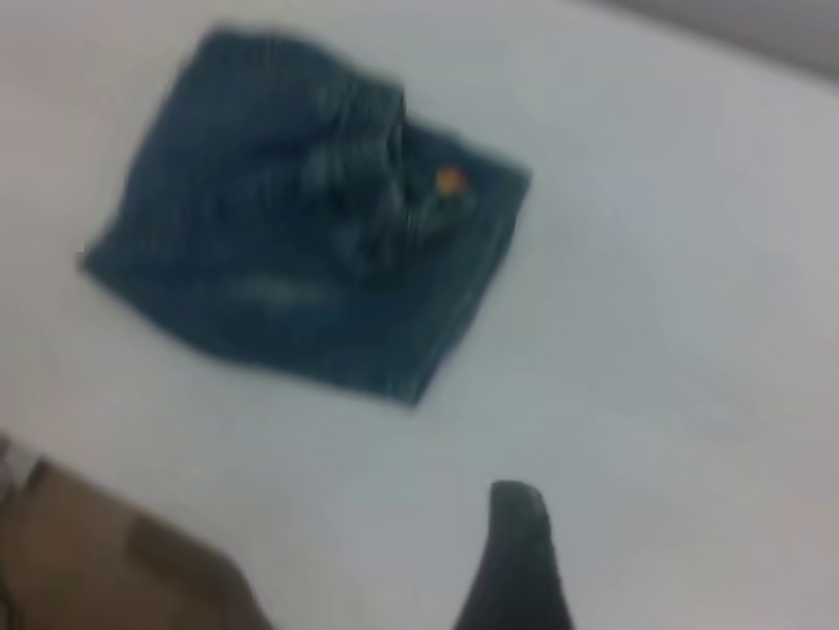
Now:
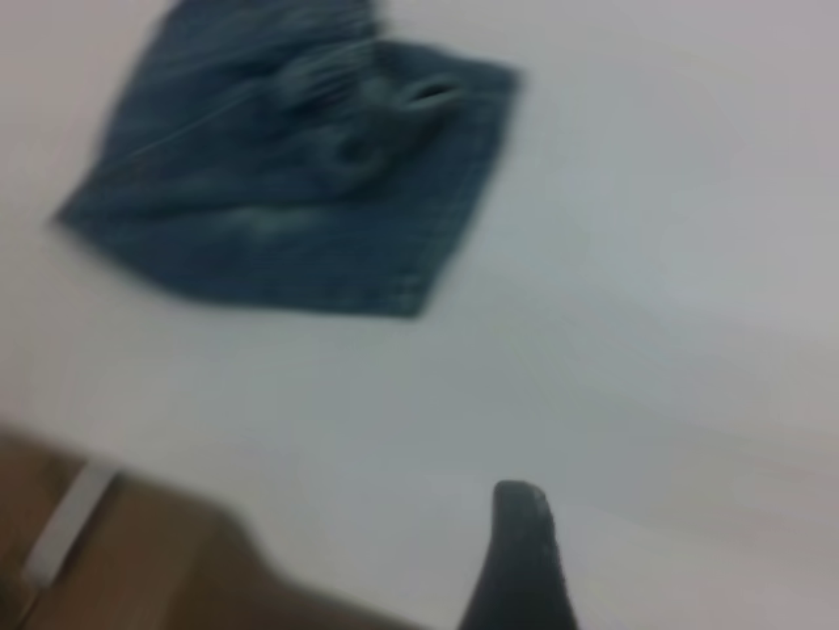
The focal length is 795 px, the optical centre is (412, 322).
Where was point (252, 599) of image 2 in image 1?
out of view
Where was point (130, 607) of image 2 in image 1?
out of view
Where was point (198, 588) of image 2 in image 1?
out of view
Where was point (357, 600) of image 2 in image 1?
out of view
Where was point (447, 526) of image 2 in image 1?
out of view
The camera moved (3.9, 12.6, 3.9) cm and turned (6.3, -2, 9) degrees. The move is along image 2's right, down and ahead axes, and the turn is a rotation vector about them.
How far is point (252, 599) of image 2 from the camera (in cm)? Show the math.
In image 1: out of view, so can't triangulate
Depth by eye ~ 41.3 cm
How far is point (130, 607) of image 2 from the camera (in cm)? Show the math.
In image 1: out of view, so can't triangulate
Depth by eye ~ 41.8 cm
